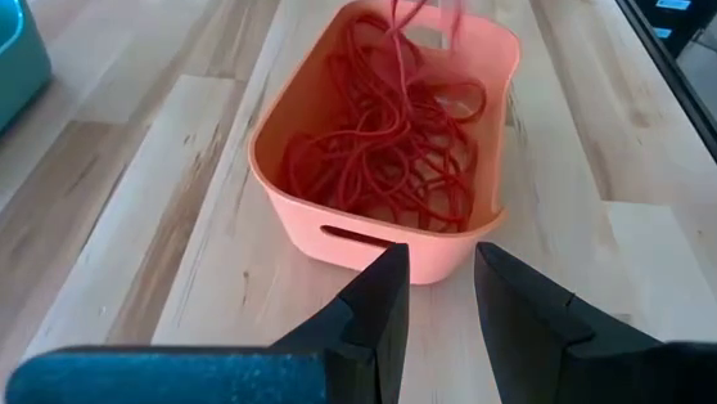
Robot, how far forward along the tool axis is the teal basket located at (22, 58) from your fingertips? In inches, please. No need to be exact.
5 inches from the fingertips.

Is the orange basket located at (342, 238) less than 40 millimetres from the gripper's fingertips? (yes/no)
No.

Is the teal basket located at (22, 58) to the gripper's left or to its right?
Left, no doubt.

